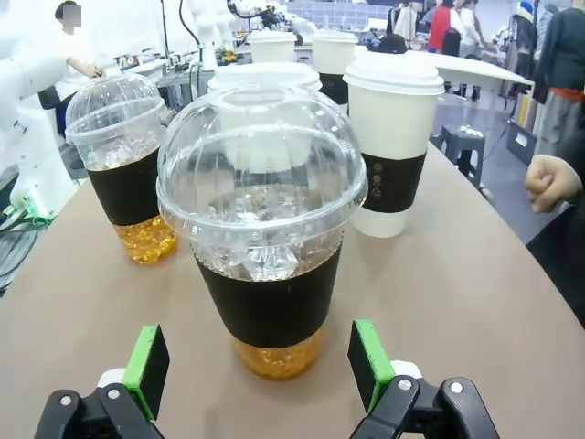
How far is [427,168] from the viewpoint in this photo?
459 millimetres

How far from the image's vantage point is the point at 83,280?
0.949 feet

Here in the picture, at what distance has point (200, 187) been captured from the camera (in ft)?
0.366

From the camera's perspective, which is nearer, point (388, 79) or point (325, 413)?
point (325, 413)

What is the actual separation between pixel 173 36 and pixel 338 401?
2570 mm

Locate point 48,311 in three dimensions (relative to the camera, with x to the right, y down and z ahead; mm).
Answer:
(-238, 81, 254)

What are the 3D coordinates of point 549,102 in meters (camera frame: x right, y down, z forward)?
(1.956, -0.955, 1.853)

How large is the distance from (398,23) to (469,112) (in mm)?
2935

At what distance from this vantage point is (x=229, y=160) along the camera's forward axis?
0.361ft

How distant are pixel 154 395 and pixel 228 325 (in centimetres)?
6.7

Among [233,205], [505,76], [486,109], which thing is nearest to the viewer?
[233,205]

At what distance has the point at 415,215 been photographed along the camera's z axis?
14.34 inches

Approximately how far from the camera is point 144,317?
0.255m

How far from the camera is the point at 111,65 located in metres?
1.771

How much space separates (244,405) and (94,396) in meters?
0.124

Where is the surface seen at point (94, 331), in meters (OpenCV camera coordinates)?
(-0.170, 0.089, 0.240)

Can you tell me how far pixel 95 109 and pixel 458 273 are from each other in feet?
1.133

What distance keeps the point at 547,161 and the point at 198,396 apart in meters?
0.474

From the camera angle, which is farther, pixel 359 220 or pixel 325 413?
pixel 359 220

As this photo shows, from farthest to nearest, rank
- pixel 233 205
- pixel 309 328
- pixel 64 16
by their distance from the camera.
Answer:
pixel 64 16 > pixel 309 328 > pixel 233 205

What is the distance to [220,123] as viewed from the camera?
11.2cm

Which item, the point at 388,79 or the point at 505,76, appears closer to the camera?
the point at 388,79

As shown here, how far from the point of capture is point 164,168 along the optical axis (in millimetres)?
120
